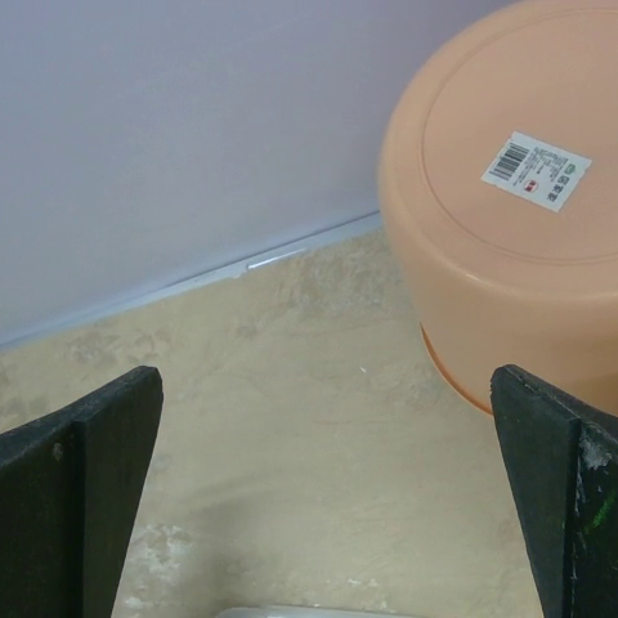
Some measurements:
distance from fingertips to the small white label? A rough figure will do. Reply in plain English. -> The distance from the fingertips to the small white label is 183 millimeters.
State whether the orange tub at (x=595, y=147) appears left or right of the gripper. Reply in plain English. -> The orange tub is positioned to the gripper's right.
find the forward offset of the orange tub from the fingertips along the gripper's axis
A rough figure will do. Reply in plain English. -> The forward offset of the orange tub from the gripper's fingertips along the gripper's axis is 149 millimeters.
